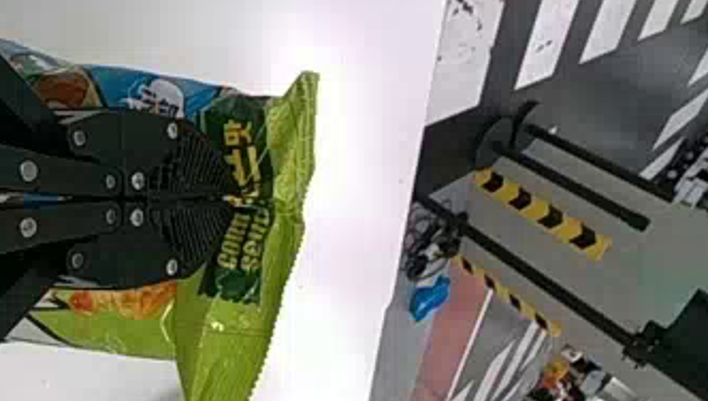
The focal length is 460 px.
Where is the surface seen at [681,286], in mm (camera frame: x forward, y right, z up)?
(2044, 1502, -397)

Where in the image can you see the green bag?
(288, 169)

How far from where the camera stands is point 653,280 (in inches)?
82.52

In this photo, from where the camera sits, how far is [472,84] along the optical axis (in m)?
2.12

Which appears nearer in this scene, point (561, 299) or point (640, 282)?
point (561, 299)

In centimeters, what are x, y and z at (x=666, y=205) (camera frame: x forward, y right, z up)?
(253.5, 177.5, -3.0)

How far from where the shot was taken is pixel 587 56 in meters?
2.88

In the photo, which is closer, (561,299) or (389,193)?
(389,193)

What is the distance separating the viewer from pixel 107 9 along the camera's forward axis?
12.59 inches

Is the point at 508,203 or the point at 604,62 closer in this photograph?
the point at 508,203

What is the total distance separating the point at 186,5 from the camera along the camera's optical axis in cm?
35.3

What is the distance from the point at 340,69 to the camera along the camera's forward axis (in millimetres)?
488

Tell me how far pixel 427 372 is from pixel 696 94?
544.3cm

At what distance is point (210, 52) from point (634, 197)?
9.508ft

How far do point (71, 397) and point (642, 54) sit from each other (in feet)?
14.21

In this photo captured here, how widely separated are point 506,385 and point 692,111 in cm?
517.8

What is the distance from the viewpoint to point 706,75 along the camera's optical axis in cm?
597.7

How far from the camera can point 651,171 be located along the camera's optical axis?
6936 millimetres
